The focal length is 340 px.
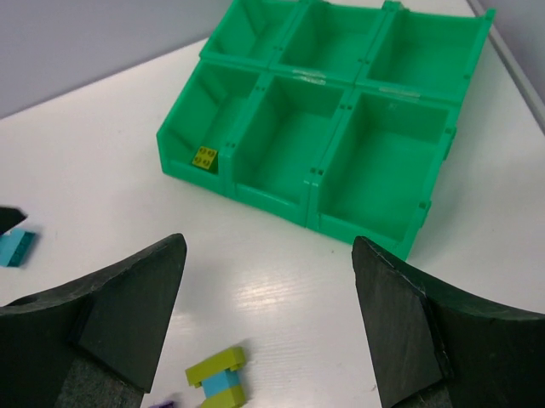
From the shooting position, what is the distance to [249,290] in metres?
0.436

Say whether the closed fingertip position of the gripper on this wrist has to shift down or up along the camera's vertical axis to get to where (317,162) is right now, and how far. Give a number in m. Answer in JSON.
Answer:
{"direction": "up", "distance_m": 0.064}

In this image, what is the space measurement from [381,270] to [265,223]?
361 millimetres

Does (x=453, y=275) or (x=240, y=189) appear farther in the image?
(x=240, y=189)

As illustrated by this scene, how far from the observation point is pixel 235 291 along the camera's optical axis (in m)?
0.440

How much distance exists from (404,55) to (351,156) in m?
0.181

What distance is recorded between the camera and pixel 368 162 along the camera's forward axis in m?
0.446

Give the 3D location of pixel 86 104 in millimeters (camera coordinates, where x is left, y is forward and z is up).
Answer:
(382, 655, 194)

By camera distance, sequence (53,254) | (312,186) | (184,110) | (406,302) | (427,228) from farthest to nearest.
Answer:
(53,254) > (184,110) > (427,228) > (312,186) > (406,302)

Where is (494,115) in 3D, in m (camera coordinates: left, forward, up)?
(-0.276, 0.426, 0.112)

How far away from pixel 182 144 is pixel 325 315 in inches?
12.59

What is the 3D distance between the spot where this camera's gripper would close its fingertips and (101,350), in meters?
0.080

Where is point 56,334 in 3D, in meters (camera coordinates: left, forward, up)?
(0.044, 0.066, -0.026)

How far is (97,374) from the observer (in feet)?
0.265

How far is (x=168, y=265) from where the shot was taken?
0.129 meters

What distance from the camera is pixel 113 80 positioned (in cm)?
65.6

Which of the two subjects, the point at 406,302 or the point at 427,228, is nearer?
the point at 406,302

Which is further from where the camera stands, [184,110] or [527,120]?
[184,110]

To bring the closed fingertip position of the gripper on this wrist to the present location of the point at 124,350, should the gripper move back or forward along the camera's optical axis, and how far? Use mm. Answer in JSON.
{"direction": "back", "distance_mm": 55}

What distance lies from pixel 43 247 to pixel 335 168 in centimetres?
50.5

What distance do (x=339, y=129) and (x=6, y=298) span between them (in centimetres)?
59.3

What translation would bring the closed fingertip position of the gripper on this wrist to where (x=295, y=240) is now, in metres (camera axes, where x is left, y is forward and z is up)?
(-0.026, 0.293, -0.031)

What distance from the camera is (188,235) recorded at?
1.604ft

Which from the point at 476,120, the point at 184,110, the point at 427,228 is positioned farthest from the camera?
the point at 184,110

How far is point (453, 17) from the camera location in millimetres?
435

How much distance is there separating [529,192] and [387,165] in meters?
0.161

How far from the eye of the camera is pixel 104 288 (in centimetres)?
8.6
